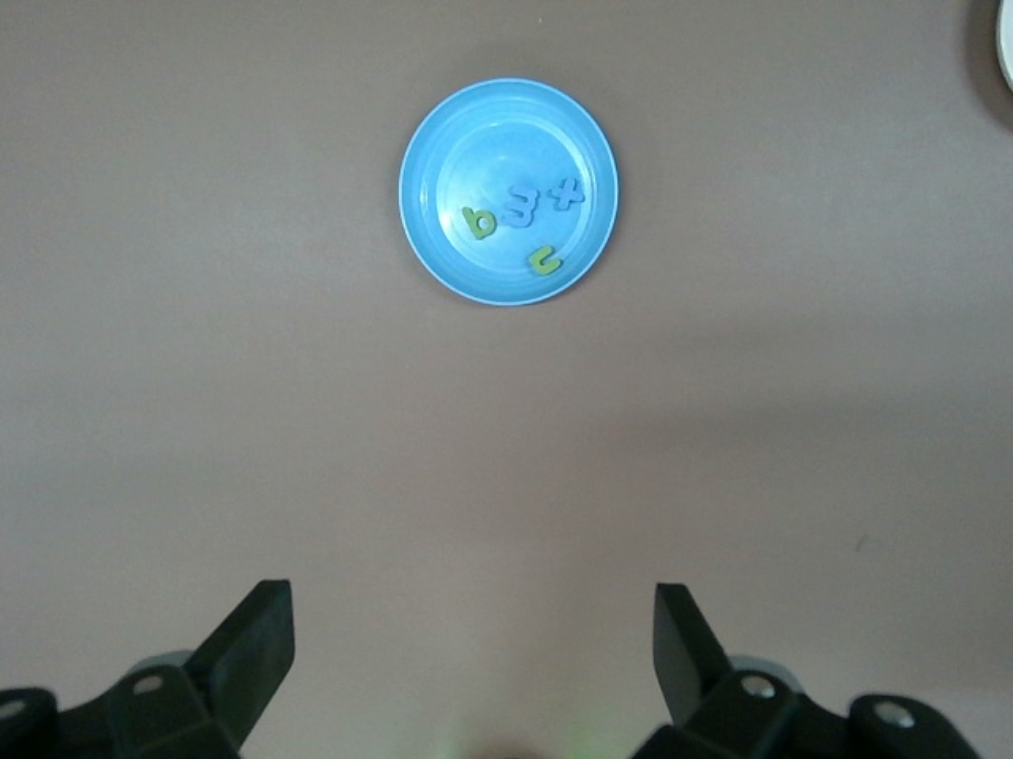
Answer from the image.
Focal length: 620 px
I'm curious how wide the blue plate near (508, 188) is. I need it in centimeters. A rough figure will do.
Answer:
20 cm
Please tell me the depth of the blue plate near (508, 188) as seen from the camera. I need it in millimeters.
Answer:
573 mm
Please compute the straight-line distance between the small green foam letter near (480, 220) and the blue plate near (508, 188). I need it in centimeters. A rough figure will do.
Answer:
4 cm
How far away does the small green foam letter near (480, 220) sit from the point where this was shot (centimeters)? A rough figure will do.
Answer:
58 cm
